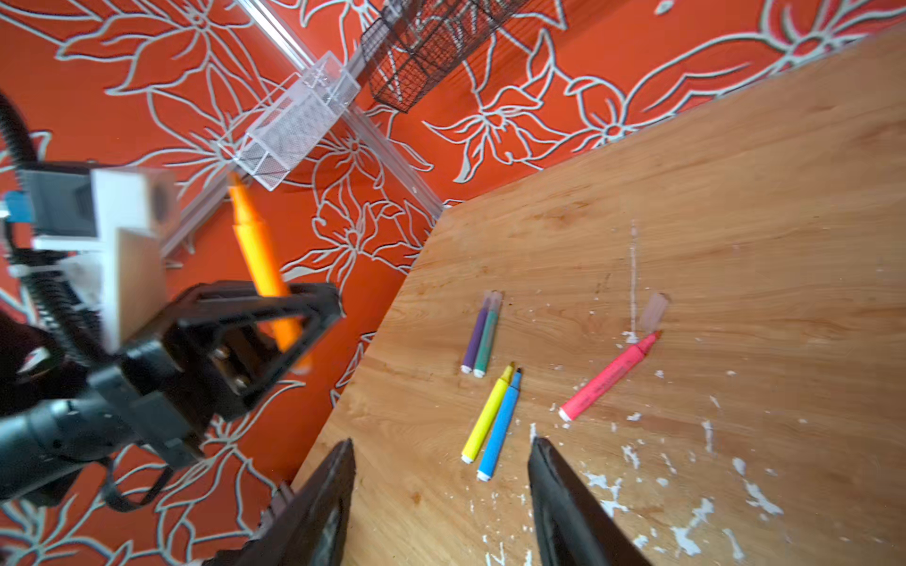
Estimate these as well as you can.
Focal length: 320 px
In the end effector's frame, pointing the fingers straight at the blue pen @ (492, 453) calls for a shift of 5.9 cm to the right and 23.9 cm down.
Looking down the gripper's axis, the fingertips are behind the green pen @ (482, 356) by 29.1 cm.
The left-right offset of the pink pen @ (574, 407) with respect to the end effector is 13.6 cm to the right.
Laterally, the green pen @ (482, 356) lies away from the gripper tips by 6.2 cm to the right.
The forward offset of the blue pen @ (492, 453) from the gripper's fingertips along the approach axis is 16.9 cm.
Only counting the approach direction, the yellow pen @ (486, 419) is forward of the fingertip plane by 20.6 cm.
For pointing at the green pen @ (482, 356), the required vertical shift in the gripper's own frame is down.
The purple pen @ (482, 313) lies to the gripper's right.
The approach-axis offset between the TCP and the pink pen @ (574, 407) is 16.6 cm.
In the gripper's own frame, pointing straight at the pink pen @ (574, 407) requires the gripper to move down.
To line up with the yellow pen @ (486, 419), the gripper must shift right.
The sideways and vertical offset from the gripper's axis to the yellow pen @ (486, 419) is 5.6 cm to the right and 23.3 cm down.
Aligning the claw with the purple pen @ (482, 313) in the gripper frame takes 7.0 cm to the right and 19.5 cm down.
